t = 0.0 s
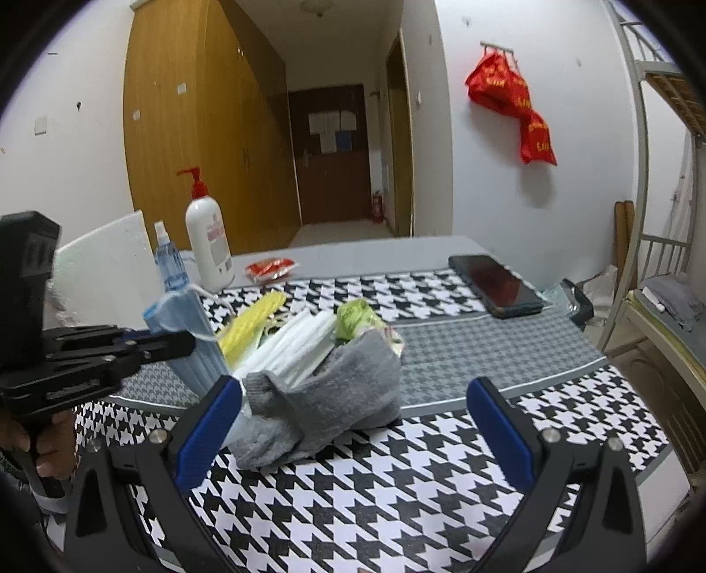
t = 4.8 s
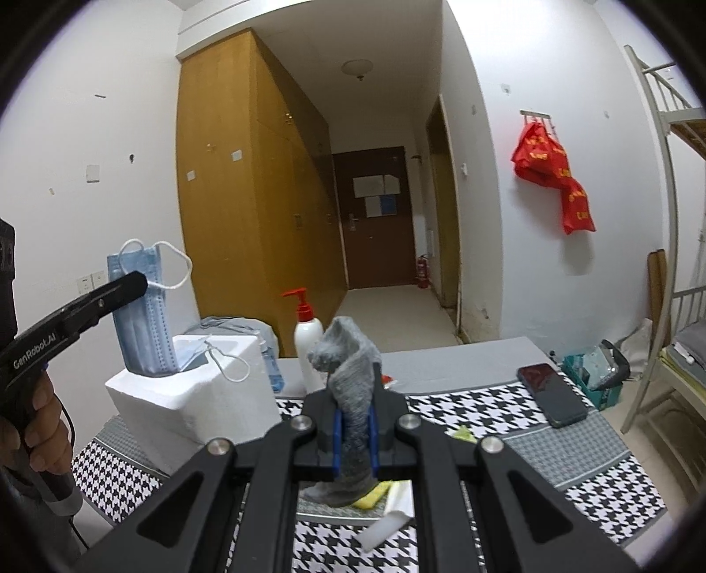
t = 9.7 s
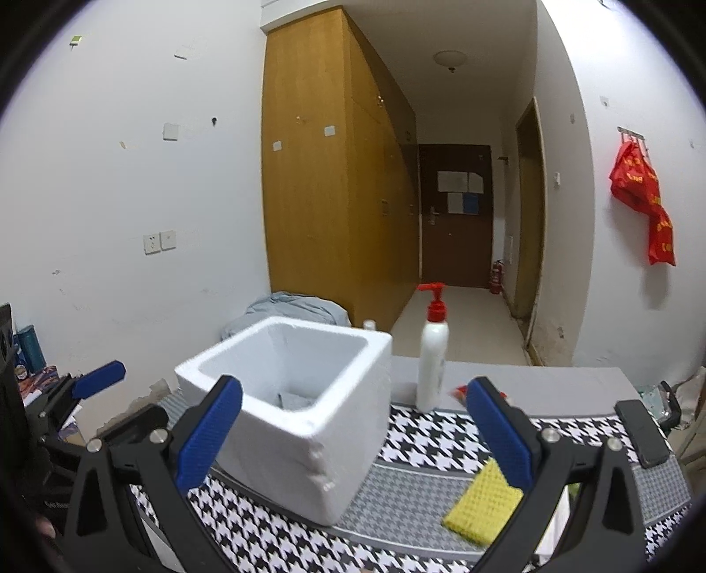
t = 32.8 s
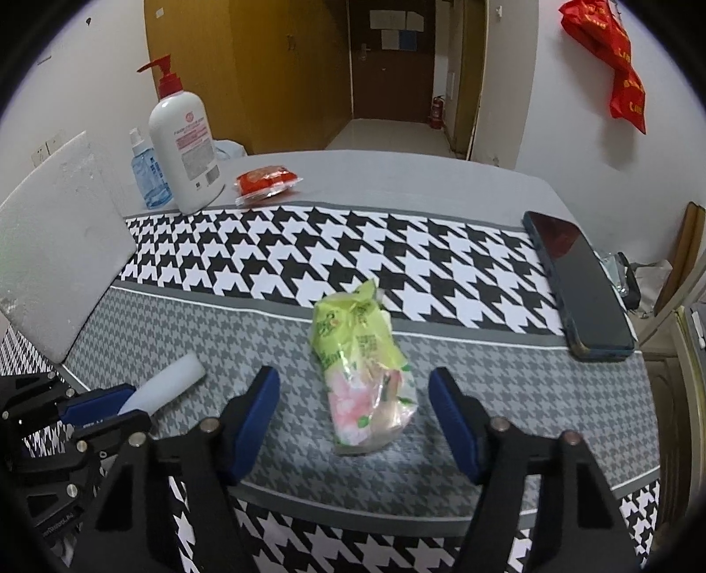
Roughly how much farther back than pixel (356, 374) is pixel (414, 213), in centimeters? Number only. 13.0
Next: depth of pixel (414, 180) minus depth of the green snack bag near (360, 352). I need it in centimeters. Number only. 16.7
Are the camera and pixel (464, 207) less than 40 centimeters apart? yes
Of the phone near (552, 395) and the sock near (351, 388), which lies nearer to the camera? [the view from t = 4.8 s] sock
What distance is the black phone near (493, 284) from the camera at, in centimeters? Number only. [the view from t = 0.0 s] 31.7
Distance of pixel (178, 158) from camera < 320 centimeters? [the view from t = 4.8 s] yes
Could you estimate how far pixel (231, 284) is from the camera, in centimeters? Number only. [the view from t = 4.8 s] 153.9
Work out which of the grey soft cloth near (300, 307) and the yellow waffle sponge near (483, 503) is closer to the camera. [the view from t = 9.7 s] yellow waffle sponge
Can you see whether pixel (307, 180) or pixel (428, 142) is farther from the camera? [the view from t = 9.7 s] pixel (428, 142)
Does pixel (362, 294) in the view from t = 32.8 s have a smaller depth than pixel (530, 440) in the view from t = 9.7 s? no
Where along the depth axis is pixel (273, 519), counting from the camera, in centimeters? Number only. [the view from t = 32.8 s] 9.5
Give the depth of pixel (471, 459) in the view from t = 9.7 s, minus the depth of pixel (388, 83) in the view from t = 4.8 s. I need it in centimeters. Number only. -192.5
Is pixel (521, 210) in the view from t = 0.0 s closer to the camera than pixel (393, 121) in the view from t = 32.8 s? yes
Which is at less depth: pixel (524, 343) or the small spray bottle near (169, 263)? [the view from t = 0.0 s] pixel (524, 343)
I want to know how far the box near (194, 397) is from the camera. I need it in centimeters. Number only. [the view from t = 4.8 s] 22.0
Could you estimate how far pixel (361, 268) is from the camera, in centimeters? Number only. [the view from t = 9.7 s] 164.7
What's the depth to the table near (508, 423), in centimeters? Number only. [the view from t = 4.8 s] 32.5
